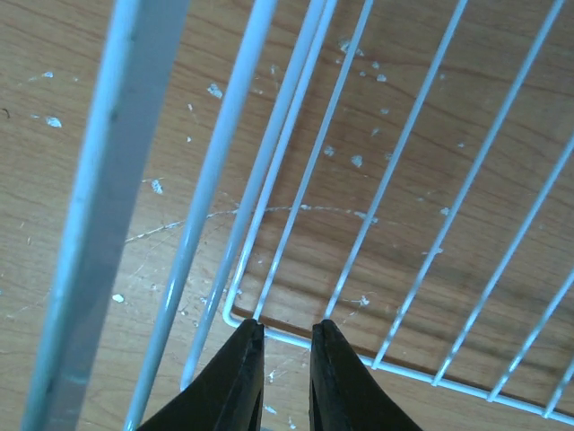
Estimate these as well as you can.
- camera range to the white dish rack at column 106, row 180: 0.147 metres.
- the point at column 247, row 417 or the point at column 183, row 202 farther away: The point at column 183, row 202.
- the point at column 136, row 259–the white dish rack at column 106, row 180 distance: 0.037 metres.
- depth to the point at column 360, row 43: 0.136 metres.
